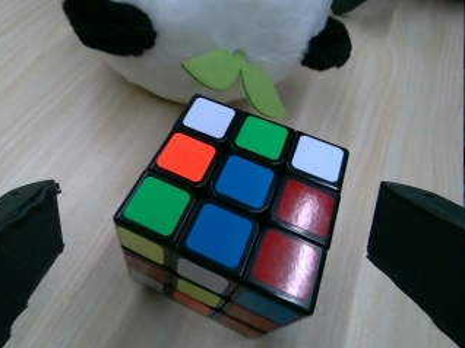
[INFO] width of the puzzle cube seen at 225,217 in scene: 6 cm.
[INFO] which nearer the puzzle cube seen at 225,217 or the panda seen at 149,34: The puzzle cube.
